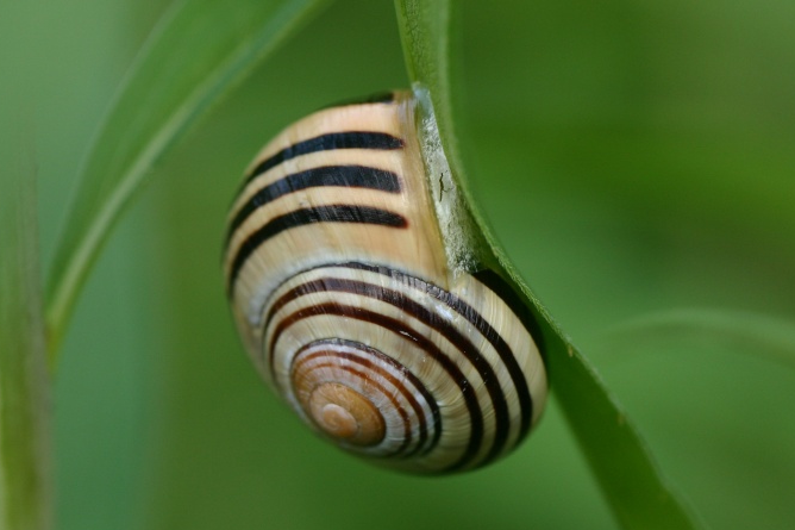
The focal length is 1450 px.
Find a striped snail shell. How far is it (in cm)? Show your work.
Location: (377, 299)
Edge pixels: (281, 135), (474, 467)
Apparent size = √((474 - 281)² + (467 - 135)²) = 384 px
True size ≈ 2.1 cm
Distance from the camera = focal length · true size / apparent size = 1450 · 2.1 / 384 = 7.9 cm
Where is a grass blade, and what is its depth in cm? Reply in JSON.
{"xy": [6, 412], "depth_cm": 7.4}
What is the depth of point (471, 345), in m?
0.078
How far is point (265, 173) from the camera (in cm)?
8.3
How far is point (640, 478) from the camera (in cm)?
7.1
